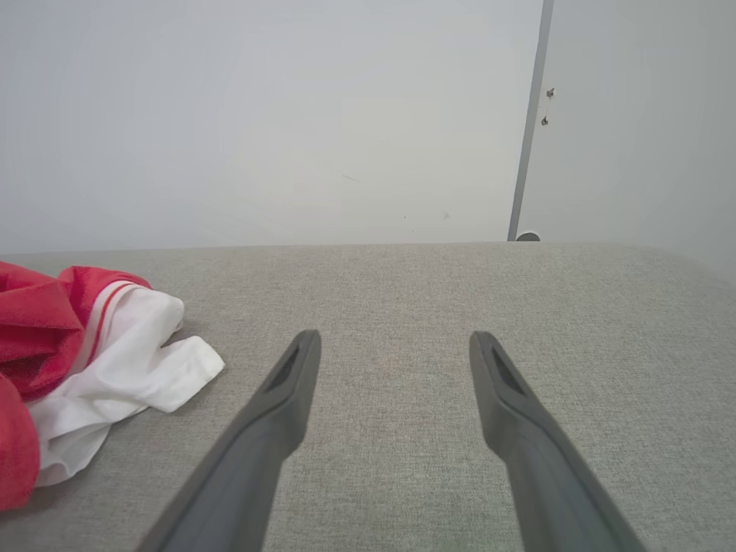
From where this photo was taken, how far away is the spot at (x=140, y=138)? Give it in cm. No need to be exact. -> 53 cm
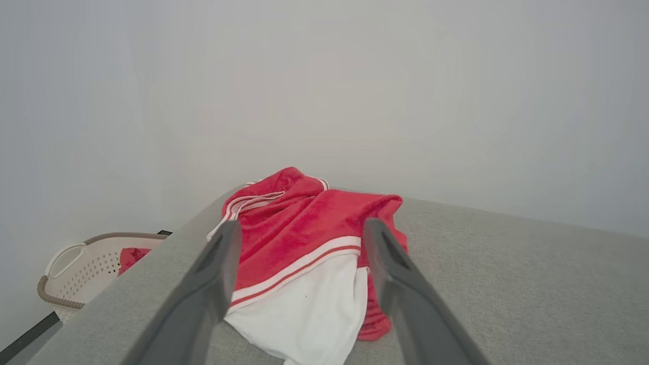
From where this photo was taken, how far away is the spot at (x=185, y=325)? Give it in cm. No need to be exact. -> 6 cm
